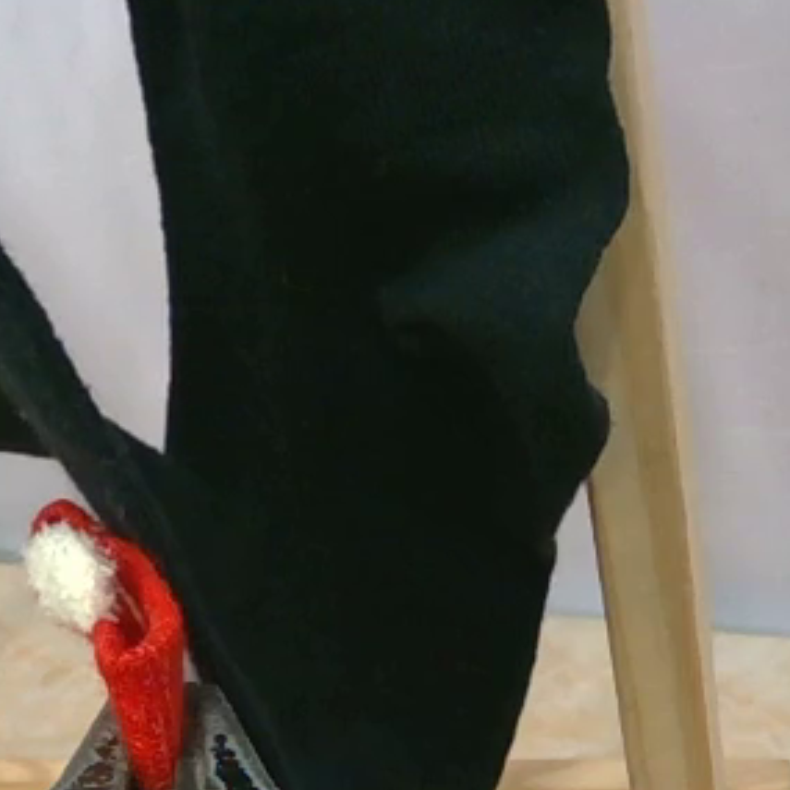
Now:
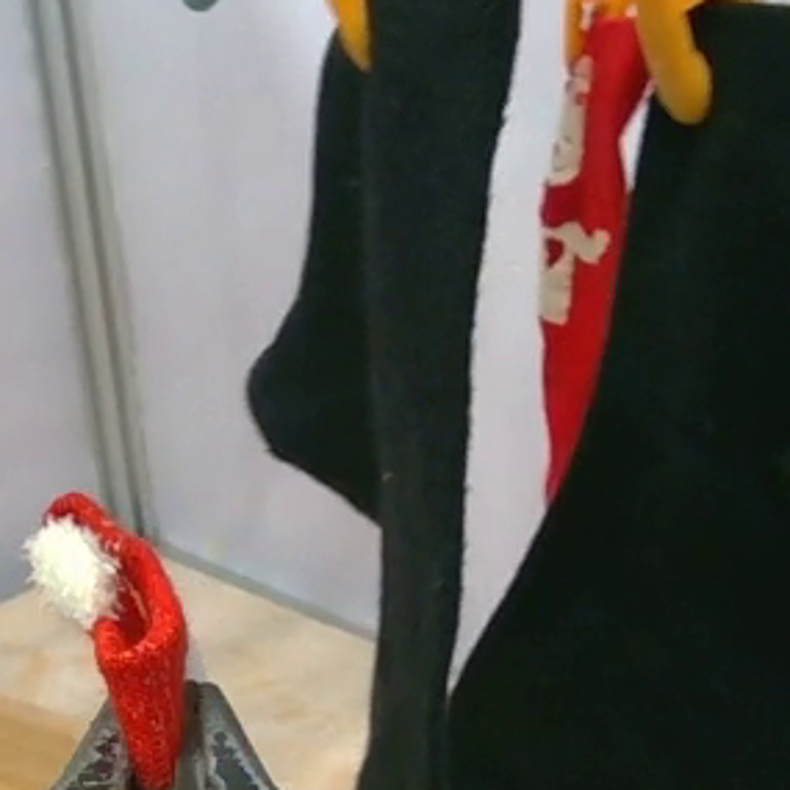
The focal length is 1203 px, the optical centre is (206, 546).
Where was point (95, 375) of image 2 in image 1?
out of view
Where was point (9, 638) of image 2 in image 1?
out of view
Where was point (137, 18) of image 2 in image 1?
out of view
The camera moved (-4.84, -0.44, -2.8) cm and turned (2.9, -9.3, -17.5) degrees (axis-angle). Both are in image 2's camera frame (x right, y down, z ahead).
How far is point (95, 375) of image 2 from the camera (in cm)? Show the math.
Match in image 1: out of view, so can't triangulate
Depth ≈ 90.8 cm
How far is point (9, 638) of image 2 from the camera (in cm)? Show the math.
Match in image 1: out of view, so can't triangulate
Depth ≈ 81.2 cm
